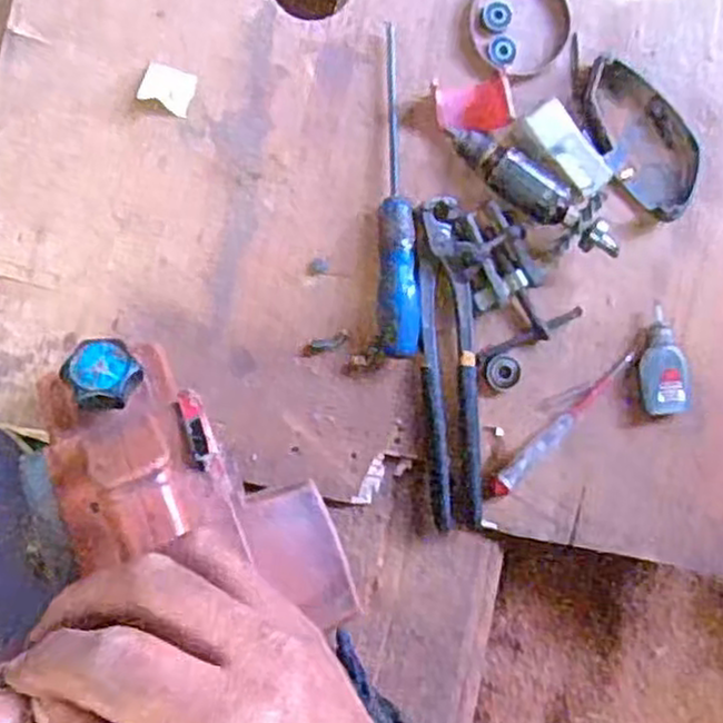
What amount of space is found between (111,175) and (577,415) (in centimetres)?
36.2

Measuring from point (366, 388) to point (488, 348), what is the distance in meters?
0.089

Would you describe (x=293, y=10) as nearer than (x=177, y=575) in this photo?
No

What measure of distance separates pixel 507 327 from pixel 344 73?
0.210 m

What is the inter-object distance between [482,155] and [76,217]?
0.276 metres

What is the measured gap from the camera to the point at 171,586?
0.266m

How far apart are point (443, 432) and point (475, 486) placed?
0.044 meters

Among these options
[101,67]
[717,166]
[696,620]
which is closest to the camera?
[101,67]

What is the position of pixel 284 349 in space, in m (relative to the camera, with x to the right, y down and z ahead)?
(-0.053, -0.008, 0.562)

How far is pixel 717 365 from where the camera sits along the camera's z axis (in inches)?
24.17

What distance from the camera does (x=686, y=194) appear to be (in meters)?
0.595

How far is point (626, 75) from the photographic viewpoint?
59.9cm

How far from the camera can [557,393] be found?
23.01 inches

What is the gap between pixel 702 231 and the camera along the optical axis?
612 mm

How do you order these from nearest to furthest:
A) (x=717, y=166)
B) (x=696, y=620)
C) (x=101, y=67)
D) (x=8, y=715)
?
(x=8, y=715) → (x=101, y=67) → (x=717, y=166) → (x=696, y=620)

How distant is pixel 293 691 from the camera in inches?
9.92

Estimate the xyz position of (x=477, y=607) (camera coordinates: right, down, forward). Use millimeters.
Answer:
(82, 174, 586)

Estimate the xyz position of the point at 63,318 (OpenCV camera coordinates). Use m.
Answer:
(-0.194, -0.028, 0.535)

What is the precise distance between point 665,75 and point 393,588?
0.423 metres

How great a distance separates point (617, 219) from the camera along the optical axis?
595mm

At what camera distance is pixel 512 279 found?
56.4cm

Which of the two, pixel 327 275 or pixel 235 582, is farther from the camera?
pixel 327 275

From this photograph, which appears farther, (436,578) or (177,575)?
(436,578)
